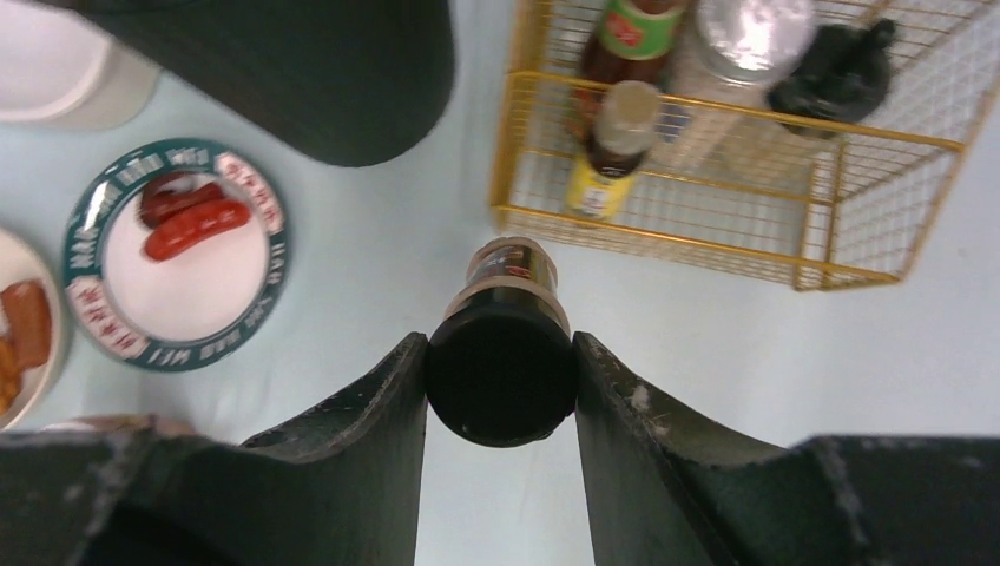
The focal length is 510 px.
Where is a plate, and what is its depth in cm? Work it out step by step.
Pixel: (171, 305)
Opposite edges: (93, 337), (259, 172)
Apparent span = √((259 − 93)² + (337 − 172)²) = 234 px
True span ≈ 19.6 cm
Distance from the camera = focal length × true span / apparent span = 510 × 19.6 / 234 = 42.7 cm
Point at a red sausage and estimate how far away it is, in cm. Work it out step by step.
Pixel: (214, 217)
Opposite edges: (144, 249), (243, 204)
Apparent span = √((243 − 144)² + (249 − 204)²) = 109 px
True span ≈ 8.8 cm
Distance from the camera = focal length × true span / apparent span = 510 × 8.8 / 109 = 41.2 cm
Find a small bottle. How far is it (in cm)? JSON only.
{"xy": [623, 135], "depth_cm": 25.3}
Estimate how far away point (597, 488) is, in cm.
11.1
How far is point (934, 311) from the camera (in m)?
0.416
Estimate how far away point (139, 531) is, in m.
0.035
